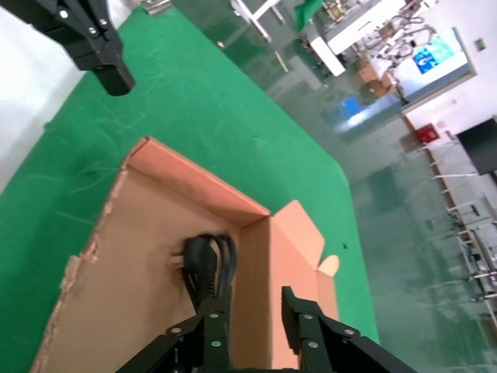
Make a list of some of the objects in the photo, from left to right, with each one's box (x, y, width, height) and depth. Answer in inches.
1. cardboard box: [31, 138, 308, 235], 10.5 in
2. black power cable: [182, 234, 55, 77], 11.8 in
3. cardboard box: [356, 58, 22, 25], 208.9 in
4. cardboard box: [367, 72, 29, 26], 218.3 in
5. cardboard box: [377, 22, 19, 18], 191.6 in
6. red box: [416, 124, 24, 20], 233.7 in
7. black screen: [457, 119, 40, 56], 211.0 in

